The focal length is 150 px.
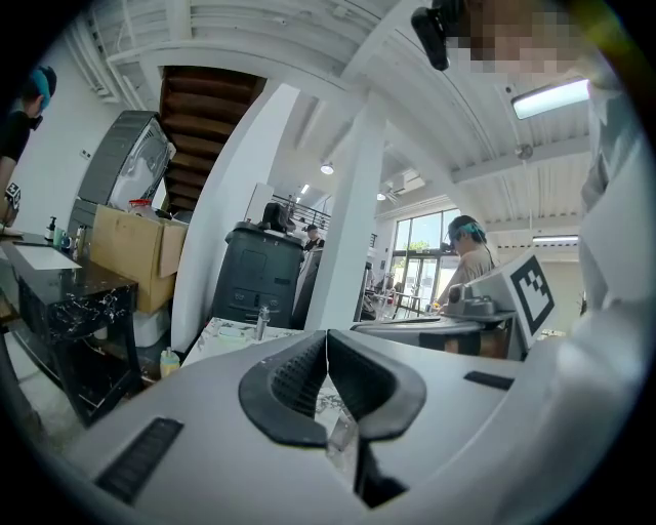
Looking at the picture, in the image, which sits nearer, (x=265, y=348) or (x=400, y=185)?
(x=265, y=348)

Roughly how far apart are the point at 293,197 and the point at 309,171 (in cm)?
120.0

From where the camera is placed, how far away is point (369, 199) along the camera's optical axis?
94.4 cm

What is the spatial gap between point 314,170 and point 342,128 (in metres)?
2.112

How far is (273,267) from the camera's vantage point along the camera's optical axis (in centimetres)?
100.5

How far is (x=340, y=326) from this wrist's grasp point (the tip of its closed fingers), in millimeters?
822

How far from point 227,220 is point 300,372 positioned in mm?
1445

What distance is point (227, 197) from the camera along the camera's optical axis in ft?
3.254

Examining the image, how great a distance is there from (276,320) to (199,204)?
89.4cm

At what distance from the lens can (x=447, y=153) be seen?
1455 millimetres

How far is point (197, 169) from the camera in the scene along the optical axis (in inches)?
62.33

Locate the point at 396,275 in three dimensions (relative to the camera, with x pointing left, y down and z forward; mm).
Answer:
(-3114, 779, 6501)

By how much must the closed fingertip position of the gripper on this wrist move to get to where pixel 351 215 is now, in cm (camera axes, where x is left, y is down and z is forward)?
(-13.9, -30.2, 77.6)

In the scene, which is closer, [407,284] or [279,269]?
[279,269]

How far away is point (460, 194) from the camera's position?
1.806 metres

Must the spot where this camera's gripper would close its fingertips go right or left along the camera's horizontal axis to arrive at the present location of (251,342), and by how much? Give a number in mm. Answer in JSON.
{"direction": "left", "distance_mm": 323}

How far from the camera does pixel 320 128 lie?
391.0cm

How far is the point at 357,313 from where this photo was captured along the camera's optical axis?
1367 mm

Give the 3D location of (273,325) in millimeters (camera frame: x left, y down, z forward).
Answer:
(368, 472, 993)

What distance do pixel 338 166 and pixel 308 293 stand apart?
5.753 m

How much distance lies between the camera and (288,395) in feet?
0.206

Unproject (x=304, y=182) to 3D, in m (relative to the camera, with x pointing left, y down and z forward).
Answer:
(0.836, -3.000, 5.714)

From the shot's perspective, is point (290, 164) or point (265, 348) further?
point (290, 164)

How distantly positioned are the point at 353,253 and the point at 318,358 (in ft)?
2.679

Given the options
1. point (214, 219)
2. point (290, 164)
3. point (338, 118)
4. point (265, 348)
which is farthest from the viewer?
point (290, 164)

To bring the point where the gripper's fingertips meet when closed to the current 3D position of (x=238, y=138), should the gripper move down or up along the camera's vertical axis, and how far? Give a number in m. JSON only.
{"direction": "up", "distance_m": 0.854}

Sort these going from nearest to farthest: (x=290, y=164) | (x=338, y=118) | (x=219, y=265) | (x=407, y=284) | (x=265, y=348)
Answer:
(x=265, y=348) → (x=219, y=265) → (x=338, y=118) → (x=290, y=164) → (x=407, y=284)
